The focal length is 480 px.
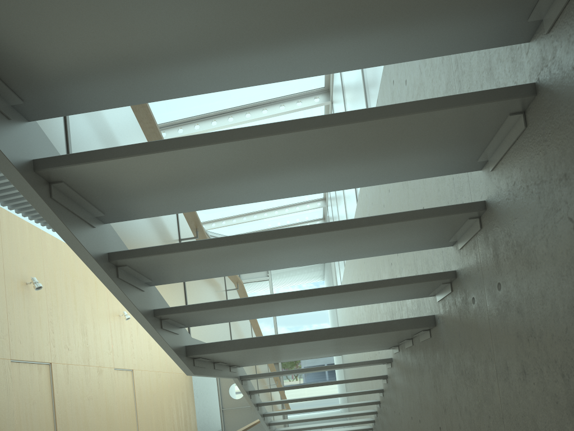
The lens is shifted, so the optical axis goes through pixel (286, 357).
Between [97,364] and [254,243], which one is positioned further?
[97,364]

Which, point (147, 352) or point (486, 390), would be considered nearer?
point (486, 390)

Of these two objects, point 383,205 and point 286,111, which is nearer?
point 383,205

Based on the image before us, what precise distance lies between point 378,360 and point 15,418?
4.77 meters

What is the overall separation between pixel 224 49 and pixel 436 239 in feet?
4.18

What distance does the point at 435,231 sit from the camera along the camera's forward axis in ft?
6.70

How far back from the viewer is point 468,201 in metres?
2.03

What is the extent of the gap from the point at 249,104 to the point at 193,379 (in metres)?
8.76

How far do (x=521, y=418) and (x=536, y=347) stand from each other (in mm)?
320

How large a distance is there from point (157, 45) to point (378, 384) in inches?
205

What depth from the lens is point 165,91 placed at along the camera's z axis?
1.41 m

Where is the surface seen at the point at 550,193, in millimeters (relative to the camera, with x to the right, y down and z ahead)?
(752, -469, 1361)

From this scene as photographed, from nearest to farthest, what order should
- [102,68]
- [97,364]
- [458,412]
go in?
[102,68] < [458,412] < [97,364]

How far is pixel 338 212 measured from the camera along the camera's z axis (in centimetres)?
950

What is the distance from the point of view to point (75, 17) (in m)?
1.10

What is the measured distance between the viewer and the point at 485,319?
6.55 feet

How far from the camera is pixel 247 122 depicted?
8207mm

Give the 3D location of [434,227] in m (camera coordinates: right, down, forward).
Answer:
(0.61, -0.54, 1.98)

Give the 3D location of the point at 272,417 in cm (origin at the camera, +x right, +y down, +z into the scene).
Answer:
(-23, 91, 739)

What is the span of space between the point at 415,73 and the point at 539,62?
1.46 metres

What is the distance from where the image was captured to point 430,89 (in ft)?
7.80

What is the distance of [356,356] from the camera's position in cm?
905

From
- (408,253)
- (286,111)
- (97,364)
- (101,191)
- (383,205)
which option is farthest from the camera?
(97,364)
